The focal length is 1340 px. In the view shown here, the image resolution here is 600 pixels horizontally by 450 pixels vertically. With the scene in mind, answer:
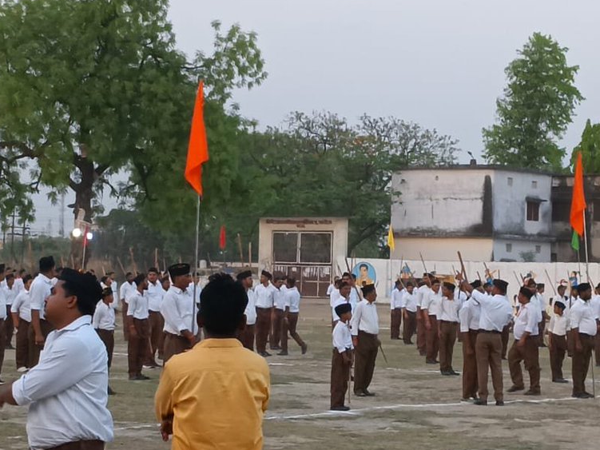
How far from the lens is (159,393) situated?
232 inches

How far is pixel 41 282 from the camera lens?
21.4m

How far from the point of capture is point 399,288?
38135 millimetres

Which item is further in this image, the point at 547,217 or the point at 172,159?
the point at 547,217

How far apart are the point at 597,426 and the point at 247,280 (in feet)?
30.1

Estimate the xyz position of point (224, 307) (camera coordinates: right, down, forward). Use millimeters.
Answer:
(-337, 365, 5941)

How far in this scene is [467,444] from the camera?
14.8 m

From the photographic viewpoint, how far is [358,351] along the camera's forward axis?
65.4ft

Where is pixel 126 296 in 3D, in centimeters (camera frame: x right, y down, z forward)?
(-318, 131, 2460)

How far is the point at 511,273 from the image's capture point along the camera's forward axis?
53078mm

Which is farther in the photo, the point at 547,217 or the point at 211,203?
the point at 547,217

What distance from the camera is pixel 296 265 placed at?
61.6 m

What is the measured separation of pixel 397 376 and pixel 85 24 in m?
25.5

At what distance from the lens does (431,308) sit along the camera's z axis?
30.5 metres

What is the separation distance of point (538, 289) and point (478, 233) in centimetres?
3211

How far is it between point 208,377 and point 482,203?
58.7m

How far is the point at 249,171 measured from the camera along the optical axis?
49.2m

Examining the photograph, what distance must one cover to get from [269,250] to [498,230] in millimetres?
11088

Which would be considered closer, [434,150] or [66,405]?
[66,405]

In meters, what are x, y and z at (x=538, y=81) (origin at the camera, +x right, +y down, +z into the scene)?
(13.61, -8.22, 76.55)

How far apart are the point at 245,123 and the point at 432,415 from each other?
32.2 metres

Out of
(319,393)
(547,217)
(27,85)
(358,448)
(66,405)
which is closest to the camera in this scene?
(66,405)

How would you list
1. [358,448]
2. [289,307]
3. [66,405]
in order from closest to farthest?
[66,405] → [358,448] → [289,307]
